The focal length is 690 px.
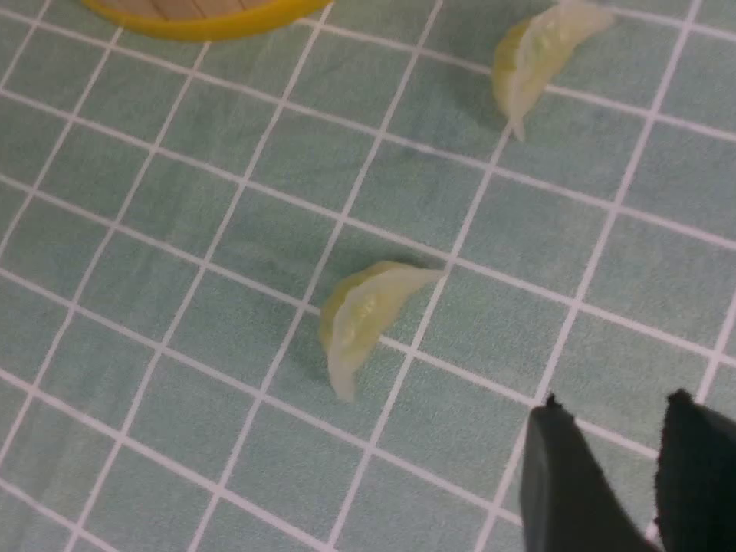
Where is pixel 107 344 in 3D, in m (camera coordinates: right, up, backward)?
(-0.112, -0.030, -0.296)

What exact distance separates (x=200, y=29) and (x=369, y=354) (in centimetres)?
16.8

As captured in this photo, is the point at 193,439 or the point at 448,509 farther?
the point at 193,439

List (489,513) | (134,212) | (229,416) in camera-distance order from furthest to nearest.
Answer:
(134,212) > (229,416) > (489,513)

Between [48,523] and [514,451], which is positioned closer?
[514,451]

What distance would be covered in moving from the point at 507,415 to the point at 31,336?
20.8 cm

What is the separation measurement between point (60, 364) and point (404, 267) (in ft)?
0.515

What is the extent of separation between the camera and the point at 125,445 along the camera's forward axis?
28.4 centimetres

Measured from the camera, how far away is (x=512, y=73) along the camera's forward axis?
26.9 centimetres

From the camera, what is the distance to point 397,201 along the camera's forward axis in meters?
0.285

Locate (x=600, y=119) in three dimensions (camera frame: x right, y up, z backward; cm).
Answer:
(9.1, 6.1, -27.8)

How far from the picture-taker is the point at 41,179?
1.065 feet

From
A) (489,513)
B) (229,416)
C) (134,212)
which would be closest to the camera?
(489,513)

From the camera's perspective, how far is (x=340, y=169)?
0.965 feet

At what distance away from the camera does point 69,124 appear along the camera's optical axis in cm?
32.9

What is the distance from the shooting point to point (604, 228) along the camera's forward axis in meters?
0.266

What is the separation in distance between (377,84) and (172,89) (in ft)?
0.318

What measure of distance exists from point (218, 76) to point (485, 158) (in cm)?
12.9

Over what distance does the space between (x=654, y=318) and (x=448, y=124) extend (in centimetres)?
11.0

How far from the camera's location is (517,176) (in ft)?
0.912

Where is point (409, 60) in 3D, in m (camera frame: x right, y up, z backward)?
(0.018, 0.093, -0.301)

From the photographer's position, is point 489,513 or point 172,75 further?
point 172,75

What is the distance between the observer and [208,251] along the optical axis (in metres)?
0.297
